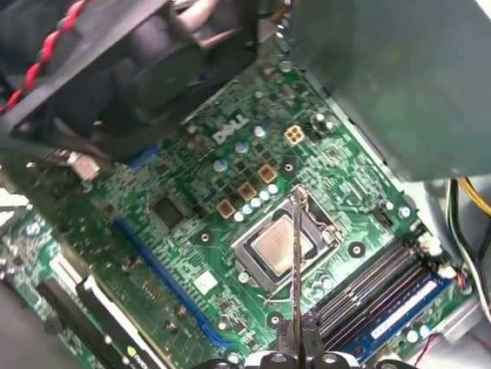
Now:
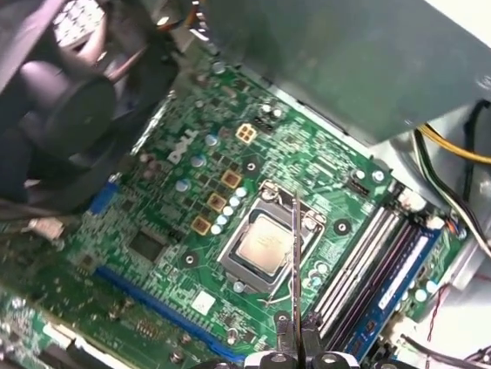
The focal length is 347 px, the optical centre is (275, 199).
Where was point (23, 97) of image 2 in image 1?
[126, 43]
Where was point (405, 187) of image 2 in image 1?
[427, 230]
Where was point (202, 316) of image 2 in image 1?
[200, 294]
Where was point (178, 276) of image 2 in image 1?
[189, 250]
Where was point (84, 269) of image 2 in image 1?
[106, 216]
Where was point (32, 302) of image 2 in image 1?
[60, 233]
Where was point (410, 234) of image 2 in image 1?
[419, 275]
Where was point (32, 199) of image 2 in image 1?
[94, 138]
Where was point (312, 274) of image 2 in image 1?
[316, 286]
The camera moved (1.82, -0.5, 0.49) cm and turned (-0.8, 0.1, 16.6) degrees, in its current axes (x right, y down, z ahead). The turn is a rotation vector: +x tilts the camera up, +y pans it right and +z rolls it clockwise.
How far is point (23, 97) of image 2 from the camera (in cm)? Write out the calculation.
Same point in image 1: (126, 43)
Lens distortion: small
Without the rotation = (126, 43) rotated by (0.8, -0.1, -16.6) degrees = (85, 87)
Shift in x = 85 - 23 = 62 px
Pixels from centre = 85 - 275 = -190 px
Depth = (focal length * move right - pixels from centre * move ahead) / shift = (347 * 1.82 - (-190) * 0.49) / 62 = (631.54 - (-93.1)) / 62 = 724.64 / 62 = 11.7 cm
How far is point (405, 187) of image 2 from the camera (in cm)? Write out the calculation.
Same point in image 1: (427, 230)
Lens distortion: small
Without the rotation = (427, 230) rotated by (0.8, -0.1, -16.6) degrees = (428, 181)
Shift in x = 428 - 405 = 23 px
Pixels from centre = 428 - 275 = 153 px
Depth = (focal length * move right - pixels from centre * move ahead) / shift = (347 * 1.82 - 153 * 0.49) / 23 = (631.54 - 74.97) / 23 = 556.57 / 23 = 24.2 cm
